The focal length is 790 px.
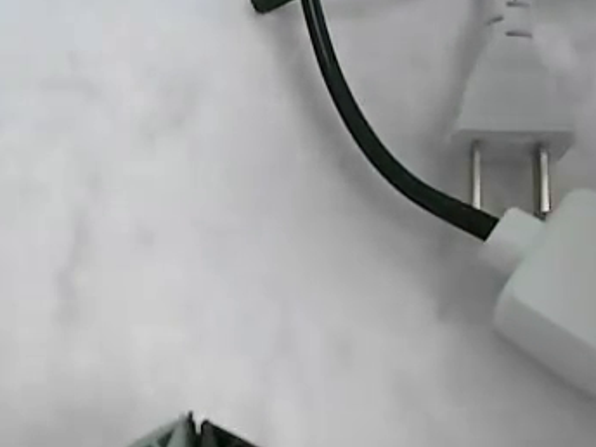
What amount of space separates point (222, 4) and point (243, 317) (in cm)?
6.4

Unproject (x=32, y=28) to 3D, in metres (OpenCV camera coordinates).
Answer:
(-0.055, -0.040, 0.162)

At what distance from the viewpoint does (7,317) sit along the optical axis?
0.15 metres

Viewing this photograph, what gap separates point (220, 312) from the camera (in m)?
0.14

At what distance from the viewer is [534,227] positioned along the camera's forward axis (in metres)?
0.14

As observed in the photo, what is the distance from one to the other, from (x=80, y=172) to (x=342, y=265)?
0.179ft

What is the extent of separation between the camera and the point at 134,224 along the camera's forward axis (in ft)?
0.49

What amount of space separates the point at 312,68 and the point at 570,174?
5.2 centimetres

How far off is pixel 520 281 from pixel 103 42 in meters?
0.09

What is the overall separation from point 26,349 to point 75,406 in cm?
1.5

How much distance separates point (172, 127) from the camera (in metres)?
0.15

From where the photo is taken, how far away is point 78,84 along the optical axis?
0.520 feet

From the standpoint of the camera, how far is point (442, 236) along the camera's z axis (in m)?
0.15

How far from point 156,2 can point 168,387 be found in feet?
0.26

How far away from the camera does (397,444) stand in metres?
0.14

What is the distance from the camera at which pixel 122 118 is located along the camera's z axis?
15.6 centimetres

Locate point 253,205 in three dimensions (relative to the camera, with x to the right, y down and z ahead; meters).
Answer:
(-0.008, -0.003, 0.150)

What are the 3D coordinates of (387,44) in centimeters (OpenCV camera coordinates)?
(1.7, -3.4, 15.6)
